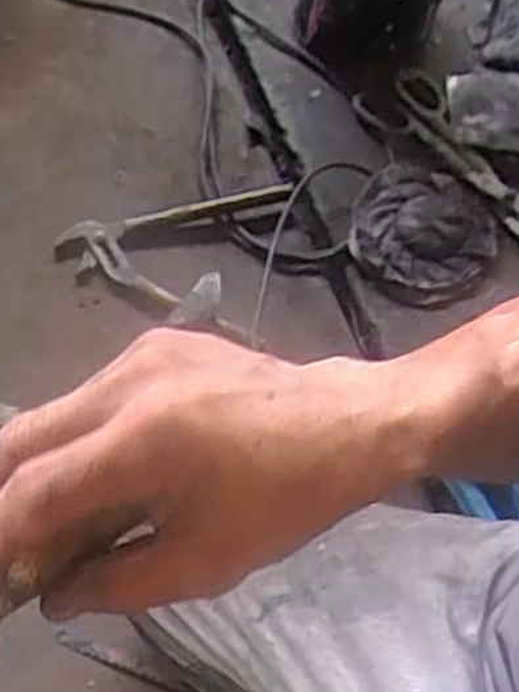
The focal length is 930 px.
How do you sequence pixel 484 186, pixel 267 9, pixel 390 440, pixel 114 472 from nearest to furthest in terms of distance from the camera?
pixel 114 472 → pixel 390 440 → pixel 484 186 → pixel 267 9

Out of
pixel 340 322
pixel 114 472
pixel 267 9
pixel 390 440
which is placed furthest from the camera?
pixel 267 9

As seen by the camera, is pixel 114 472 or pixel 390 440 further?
pixel 390 440

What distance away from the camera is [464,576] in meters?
0.583

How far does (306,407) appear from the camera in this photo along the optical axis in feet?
0.948

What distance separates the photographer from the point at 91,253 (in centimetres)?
95.2

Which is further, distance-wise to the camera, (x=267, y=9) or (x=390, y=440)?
(x=267, y=9)

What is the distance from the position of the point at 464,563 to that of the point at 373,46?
0.640 meters

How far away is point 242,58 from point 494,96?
0.902ft

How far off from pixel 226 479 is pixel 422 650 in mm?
335

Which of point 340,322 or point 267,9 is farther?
point 267,9

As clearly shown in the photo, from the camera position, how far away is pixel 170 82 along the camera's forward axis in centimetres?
109.9

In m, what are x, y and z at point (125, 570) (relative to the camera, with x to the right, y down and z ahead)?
(-0.041, 0.069, 0.277)

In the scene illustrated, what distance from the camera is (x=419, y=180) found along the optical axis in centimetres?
101.8

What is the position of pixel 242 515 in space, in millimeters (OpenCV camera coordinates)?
(-5, 50, 271)

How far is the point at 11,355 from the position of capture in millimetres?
899

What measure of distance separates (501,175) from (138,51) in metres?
0.421

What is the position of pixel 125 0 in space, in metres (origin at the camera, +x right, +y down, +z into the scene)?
(-0.157, -0.385, 1.132)

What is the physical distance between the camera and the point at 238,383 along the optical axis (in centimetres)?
28.1

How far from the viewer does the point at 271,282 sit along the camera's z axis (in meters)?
0.949

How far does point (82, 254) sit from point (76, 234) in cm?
2.7

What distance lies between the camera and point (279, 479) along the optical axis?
0.274m

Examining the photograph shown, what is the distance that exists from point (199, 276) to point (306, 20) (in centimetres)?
34.7
